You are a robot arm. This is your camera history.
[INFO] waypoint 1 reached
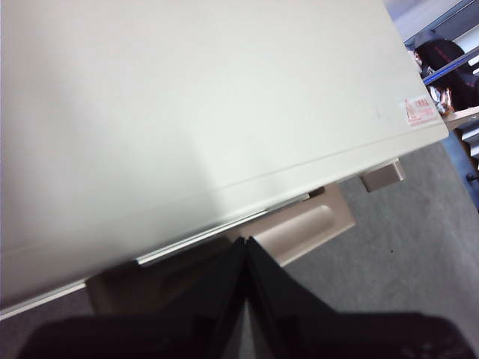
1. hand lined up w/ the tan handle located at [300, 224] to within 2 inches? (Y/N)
Y
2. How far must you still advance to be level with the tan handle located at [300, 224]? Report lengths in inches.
1.5 inches
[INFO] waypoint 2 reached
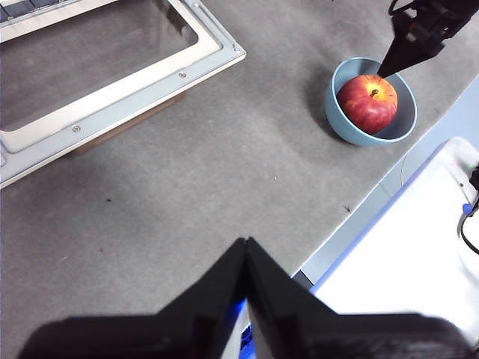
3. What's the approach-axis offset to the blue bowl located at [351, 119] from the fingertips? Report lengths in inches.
12.2 inches
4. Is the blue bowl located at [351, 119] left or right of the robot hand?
right
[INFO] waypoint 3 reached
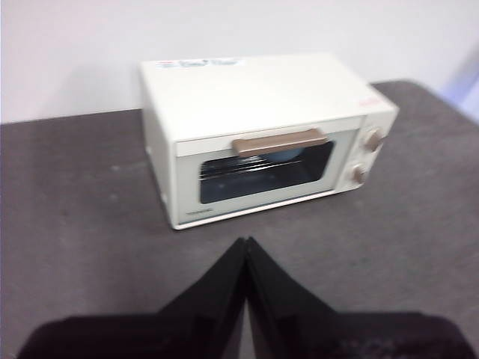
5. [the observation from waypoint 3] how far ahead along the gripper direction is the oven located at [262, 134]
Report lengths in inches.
13.2 inches
